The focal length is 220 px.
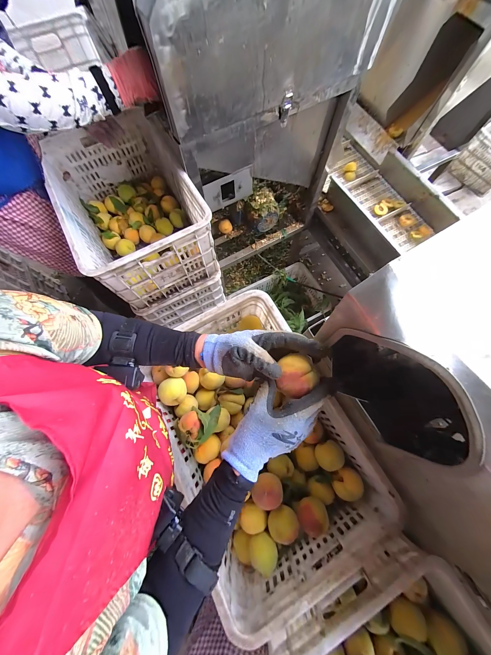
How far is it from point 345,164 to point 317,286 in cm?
70.5

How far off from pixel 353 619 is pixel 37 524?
1.641 feet

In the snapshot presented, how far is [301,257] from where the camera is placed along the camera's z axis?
5.528 ft

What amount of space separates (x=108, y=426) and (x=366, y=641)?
704 millimetres

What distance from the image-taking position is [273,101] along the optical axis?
588mm

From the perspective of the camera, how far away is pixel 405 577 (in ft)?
1.225

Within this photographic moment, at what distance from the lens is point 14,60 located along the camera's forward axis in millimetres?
528

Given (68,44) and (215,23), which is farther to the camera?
(68,44)

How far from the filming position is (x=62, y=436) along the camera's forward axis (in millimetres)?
160

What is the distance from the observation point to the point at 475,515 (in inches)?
19.92

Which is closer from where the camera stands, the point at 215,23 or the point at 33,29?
the point at 215,23

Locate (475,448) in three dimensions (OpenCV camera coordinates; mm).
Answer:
(199, 104, 193)

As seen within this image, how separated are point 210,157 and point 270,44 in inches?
10.05

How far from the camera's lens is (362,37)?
0.567 metres

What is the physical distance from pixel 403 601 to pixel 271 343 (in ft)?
2.104

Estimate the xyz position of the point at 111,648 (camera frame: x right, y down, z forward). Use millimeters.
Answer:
(-109, 259, 181)

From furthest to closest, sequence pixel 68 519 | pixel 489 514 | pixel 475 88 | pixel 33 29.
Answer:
pixel 475 88 → pixel 33 29 → pixel 489 514 → pixel 68 519

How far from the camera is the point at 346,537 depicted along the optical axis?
42.1cm

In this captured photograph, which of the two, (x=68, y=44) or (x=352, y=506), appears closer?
(x=352, y=506)

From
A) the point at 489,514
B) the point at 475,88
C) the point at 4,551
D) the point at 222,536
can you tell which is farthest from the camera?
the point at 475,88

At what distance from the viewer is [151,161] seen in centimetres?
83.0

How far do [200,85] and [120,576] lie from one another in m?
0.789

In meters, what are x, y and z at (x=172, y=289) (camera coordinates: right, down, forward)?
(-0.258, -0.136, 0.796)
